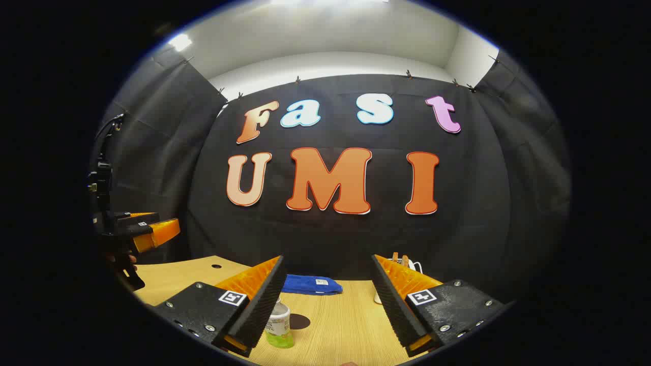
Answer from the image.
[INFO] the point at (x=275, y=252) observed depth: 61 cm
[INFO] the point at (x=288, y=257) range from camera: 61 cm
